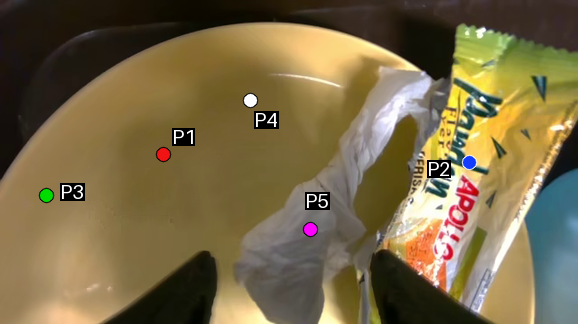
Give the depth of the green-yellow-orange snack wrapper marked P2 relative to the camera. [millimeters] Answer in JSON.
{"answer_mm": 101}

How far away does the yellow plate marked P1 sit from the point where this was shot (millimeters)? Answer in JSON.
{"answer_mm": 109}

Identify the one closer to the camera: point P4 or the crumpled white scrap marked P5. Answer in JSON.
{"answer": "crumpled white scrap marked P5"}

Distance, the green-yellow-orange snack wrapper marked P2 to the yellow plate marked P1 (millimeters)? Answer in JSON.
{"answer_mm": 110}

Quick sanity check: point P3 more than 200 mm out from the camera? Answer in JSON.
{"answer": false}

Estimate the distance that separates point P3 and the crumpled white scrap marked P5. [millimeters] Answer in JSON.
{"answer_mm": 82}

